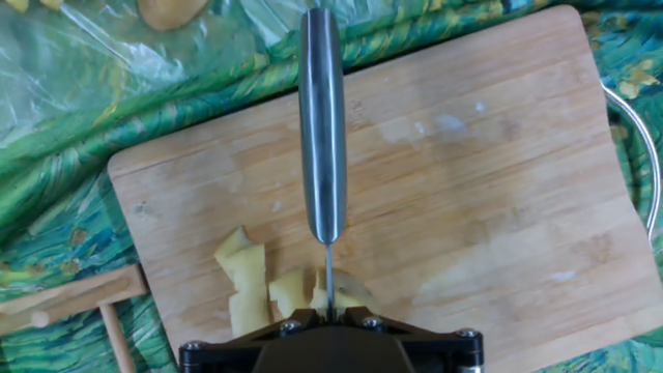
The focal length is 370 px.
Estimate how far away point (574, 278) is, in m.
0.293
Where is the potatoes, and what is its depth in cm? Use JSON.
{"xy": [271, 293], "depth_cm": 25.1}
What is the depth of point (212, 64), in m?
0.272
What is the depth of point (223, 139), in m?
0.257
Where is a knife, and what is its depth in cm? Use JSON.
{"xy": [322, 124], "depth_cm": 13.7}
